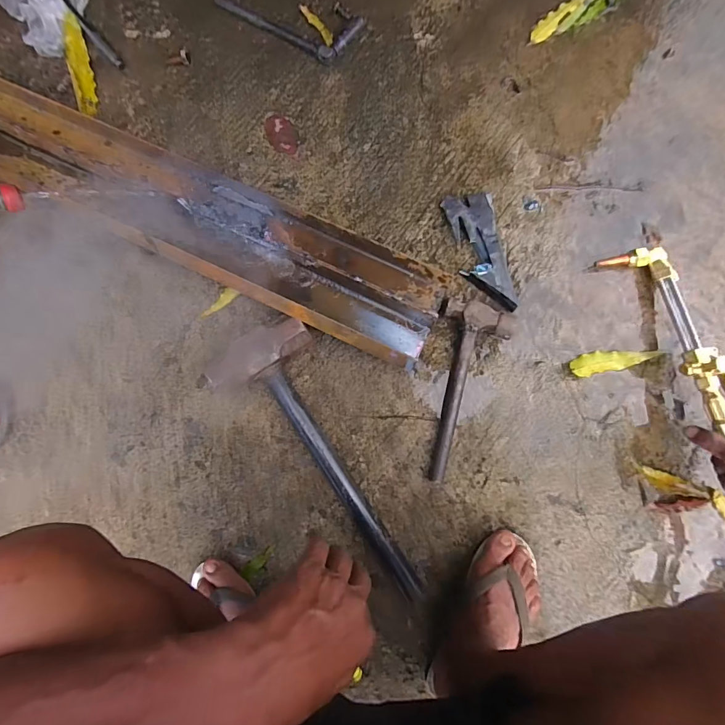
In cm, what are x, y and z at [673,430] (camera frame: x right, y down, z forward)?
(43.8, 9.6, 60.2)

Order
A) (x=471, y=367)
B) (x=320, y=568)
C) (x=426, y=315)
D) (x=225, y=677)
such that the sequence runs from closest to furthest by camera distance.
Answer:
1. (x=225, y=677)
2. (x=320, y=568)
3. (x=426, y=315)
4. (x=471, y=367)

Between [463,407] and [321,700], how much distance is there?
1.385 ft

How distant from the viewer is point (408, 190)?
24.57 inches

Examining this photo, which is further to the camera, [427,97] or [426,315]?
[427,97]

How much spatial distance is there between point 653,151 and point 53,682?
87.5 cm

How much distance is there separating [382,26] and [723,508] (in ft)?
2.837

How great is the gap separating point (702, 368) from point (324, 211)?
0.558m

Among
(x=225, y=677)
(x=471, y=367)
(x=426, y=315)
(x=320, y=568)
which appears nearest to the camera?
(x=225, y=677)

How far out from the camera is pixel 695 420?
1.898 ft

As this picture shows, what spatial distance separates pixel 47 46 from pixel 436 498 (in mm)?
930

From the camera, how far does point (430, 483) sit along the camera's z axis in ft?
1.941

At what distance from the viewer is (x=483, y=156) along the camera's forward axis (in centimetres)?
62.9

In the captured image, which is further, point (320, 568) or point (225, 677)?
point (320, 568)

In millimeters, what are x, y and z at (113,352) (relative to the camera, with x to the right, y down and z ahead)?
(-393, -17, 603)

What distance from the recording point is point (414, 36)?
63.1 cm

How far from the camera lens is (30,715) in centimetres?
19.7

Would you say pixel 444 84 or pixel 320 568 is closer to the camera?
pixel 320 568

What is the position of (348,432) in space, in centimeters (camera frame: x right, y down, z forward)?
(-2.4, 10.4, 59.9)

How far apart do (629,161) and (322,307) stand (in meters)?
0.508

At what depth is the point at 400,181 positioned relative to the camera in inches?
24.59

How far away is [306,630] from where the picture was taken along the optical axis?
0.248 metres

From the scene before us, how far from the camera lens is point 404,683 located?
1.841 ft
